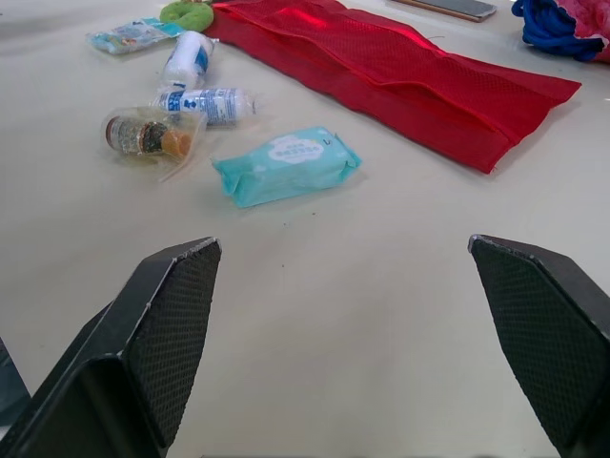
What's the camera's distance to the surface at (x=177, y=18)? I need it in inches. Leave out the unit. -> 17.9
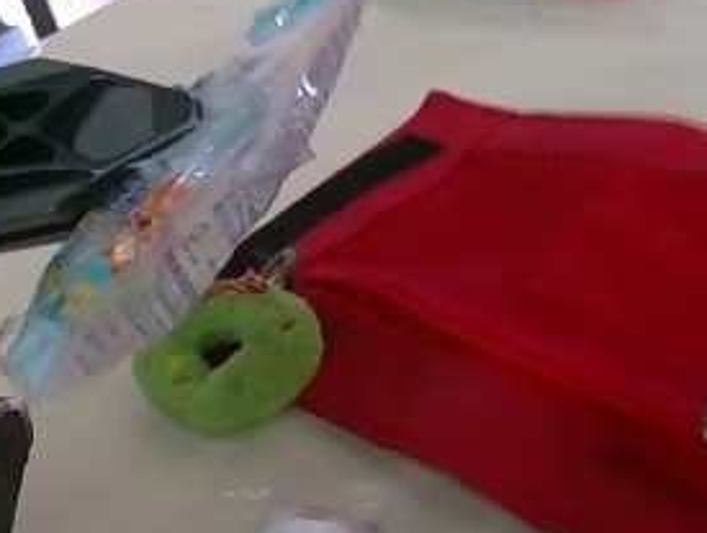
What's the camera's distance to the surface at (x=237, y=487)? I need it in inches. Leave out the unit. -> 12.1
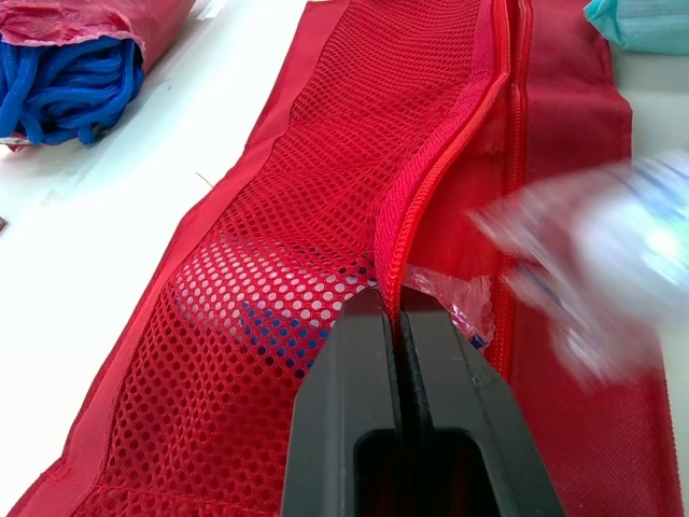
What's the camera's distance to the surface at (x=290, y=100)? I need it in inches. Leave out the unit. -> 8.2
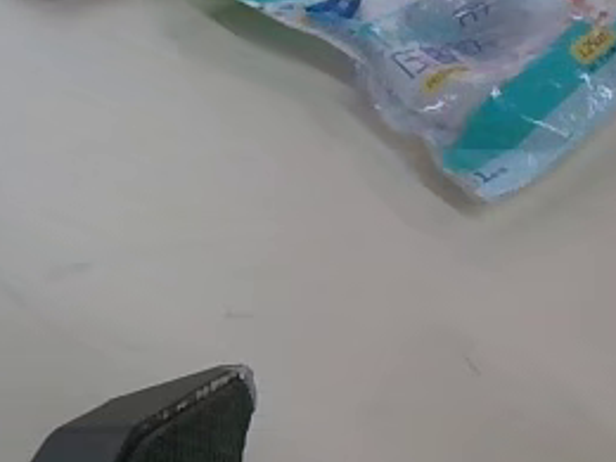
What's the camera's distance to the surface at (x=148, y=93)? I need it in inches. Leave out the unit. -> 8.0
